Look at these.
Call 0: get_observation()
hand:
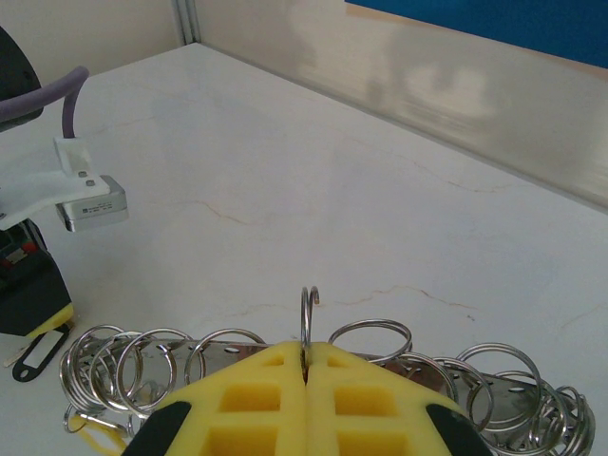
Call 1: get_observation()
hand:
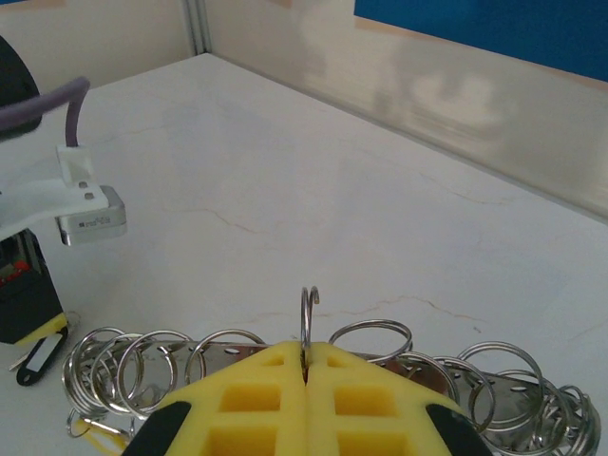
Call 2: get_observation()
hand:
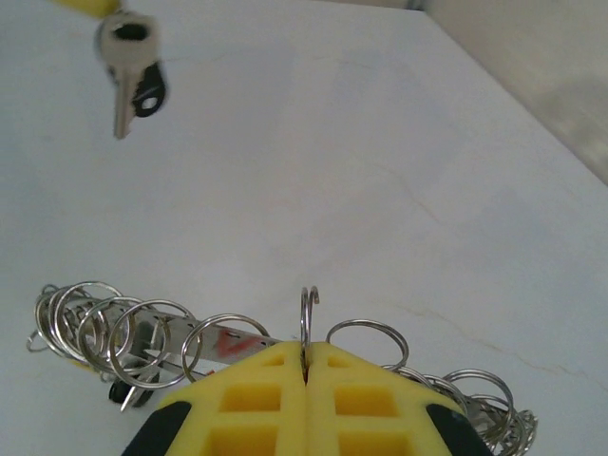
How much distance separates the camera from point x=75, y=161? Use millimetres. 305 mm
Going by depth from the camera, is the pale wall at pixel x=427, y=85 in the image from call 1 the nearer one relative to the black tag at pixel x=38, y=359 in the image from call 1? No
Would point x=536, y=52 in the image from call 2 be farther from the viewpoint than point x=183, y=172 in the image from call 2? Yes
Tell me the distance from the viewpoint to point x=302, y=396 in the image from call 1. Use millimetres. 66 mm
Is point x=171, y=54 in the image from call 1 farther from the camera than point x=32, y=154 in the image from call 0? Yes
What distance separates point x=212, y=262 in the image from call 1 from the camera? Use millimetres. 367 mm
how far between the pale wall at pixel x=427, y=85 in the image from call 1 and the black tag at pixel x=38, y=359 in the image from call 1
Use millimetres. 534 mm
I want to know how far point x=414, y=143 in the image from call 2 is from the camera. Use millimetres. 430 mm
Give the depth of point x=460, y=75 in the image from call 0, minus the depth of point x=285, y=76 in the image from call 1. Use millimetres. -217 mm
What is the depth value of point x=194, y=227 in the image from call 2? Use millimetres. 292 mm
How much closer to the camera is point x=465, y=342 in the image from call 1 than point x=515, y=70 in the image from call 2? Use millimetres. 279 mm
